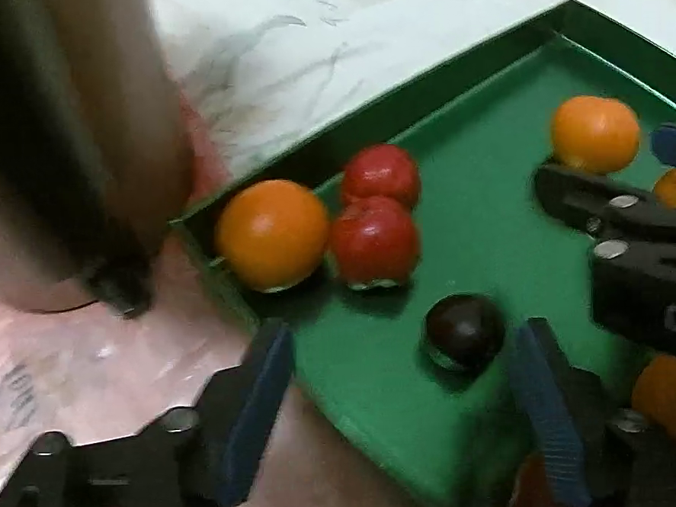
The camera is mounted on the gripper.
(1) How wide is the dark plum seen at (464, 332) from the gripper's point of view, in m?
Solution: approximately 0.027 m
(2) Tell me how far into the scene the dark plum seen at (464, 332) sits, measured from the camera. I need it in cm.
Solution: approximately 14.4 cm
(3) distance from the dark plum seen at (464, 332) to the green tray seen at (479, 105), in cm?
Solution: approximately 14.5 cm
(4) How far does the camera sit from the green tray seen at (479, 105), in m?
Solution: approximately 0.251 m
